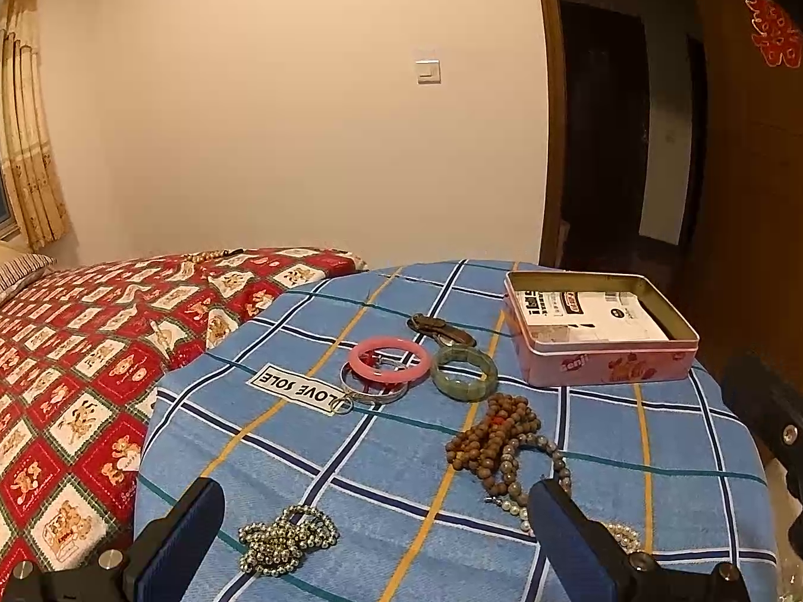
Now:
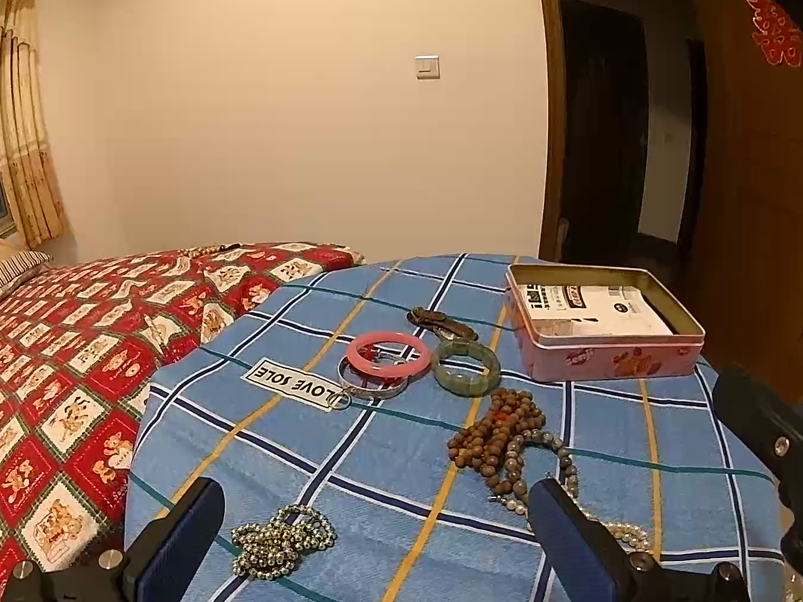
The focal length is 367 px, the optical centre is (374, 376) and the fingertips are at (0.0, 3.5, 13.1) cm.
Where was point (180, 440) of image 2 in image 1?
[188, 443]
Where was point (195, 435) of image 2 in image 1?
[201, 439]
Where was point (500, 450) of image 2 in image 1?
[495, 453]
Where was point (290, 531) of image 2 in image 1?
[294, 530]
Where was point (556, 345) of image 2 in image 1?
[551, 351]
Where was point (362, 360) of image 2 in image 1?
[363, 366]
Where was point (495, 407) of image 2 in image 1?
[492, 412]
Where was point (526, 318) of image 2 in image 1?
[523, 325]
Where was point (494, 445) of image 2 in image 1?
[490, 448]
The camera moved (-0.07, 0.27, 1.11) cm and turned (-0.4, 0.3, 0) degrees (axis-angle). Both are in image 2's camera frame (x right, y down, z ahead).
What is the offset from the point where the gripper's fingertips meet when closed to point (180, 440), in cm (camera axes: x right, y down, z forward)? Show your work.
Match in image 1: (188, 443)
Lens distortion: too large to triangulate
Depth by eye ~ 26.2 cm
Right of the camera ~ -15.6 cm
Down from the camera ~ 5.1 cm
From the fingertips = (right, down, depth) - fingertips = (-15.6, 5.1, 26.2) - (0.0, 3.5, 13.1) = (-15.6, 1.6, 13.1) cm
Is that point where the fingertips would close? no
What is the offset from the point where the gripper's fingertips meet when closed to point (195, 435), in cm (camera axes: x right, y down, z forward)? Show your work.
Match in image 1: (201, 439)
Lens distortion: too large to triangulate
Depth by eye ~ 26.4 cm
Right of the camera ~ -14.3 cm
Down from the camera ~ 4.7 cm
From the fingertips = (right, down, depth) - fingertips = (-14.3, 4.7, 26.4) - (0.0, 3.5, 13.1) = (-14.3, 1.2, 13.3) cm
Is that point where the fingertips would close? no
